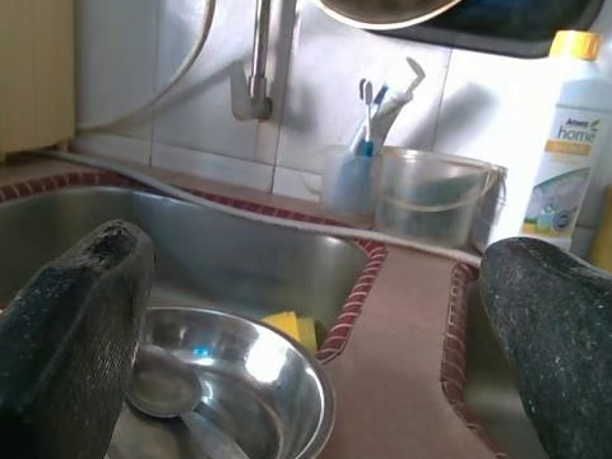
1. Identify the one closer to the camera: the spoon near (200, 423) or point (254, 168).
spoon near (200, 423)
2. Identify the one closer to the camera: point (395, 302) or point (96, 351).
point (96, 351)
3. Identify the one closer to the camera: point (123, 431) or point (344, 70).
point (123, 431)
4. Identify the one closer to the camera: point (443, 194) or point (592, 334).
point (592, 334)
